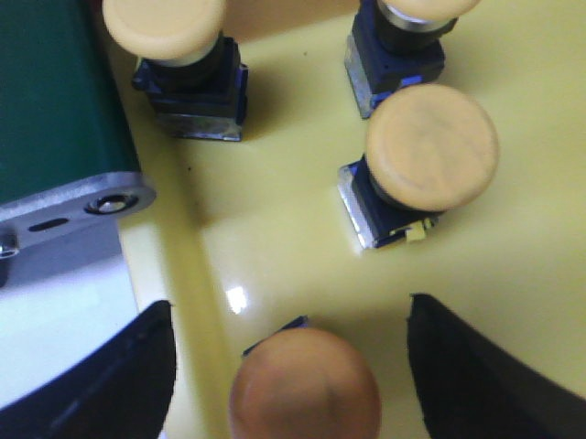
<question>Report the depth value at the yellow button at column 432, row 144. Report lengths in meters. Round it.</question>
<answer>0.13 m</answer>
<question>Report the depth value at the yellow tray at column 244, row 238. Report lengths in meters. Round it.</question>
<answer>0.20 m</answer>
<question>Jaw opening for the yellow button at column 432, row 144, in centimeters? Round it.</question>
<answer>4 cm</answer>
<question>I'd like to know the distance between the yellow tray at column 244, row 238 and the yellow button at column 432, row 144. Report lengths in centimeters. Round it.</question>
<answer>10 cm</answer>
